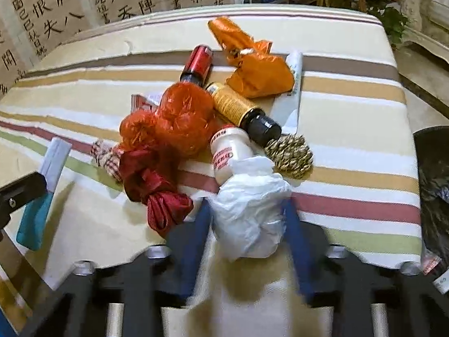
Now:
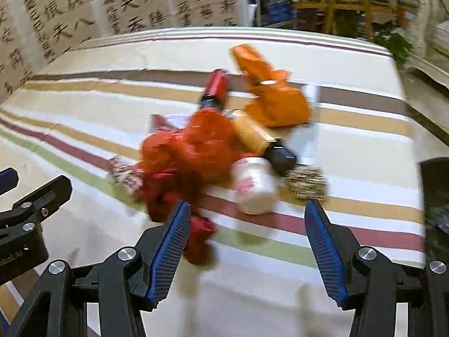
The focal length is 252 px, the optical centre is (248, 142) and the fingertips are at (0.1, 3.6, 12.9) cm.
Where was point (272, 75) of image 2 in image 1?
[251, 46]
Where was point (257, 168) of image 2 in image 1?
[234, 139]
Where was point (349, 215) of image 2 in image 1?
[334, 186]
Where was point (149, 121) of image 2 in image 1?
[131, 101]
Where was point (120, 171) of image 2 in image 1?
[102, 154]
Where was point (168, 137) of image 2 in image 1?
[145, 115]
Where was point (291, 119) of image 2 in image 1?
[272, 88]
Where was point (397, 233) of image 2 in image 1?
[389, 204]
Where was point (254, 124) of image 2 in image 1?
[233, 96]
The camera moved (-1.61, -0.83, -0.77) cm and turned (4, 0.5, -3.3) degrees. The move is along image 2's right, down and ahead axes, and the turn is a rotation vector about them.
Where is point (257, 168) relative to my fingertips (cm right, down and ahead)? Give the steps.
In image 1: (234, 139)
Lens distortion: small
With the camera's turn undone = (234, 139) rotated by (-4, -0.5, 3.3) degrees = (231, 156)
Disparity in x = 231 - 257 = -26 px
Pixels from centre = 231 - 248 = -17 px
Depth = (focal length × move right - pixels from centre × move ahead) / disparity = (252 × (-1.61) - (-17) × (-0.77)) / (-26) = (-405.72 - 13.09) / (-26) = -418.81 / (-26) = 16.1 cm
Right of the camera = (x - centre x) × depth / focal length = (257 - 248) × 16.1 / 252 = 0.6 cm
Down from the camera = (y - centre y) × depth / focal length = (168 - 142) × 16.1 / 252 = 1.7 cm
From the fingertips = (right, down, depth) - fingertips = (0.6, 1.7, 16.1) - (0.1, 3.6, 12.9) = (0.5, -1.9, 3.2) cm
Between the fingers? no
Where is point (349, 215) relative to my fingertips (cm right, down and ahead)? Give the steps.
In image 1: (334, 186)
Lens distortion: too large to triangulate
Estimated depth ≈ 15.2 cm
Right of the camera ≈ 6.6 cm
Down from the camera ≈ 4.8 cm
From the fingertips = (right, down, depth) - fingertips = (6.6, 4.8, 15.2) - (0.1, 3.6, 12.9) = (6.5, 1.2, 2.3) cm
Between the fingers? no
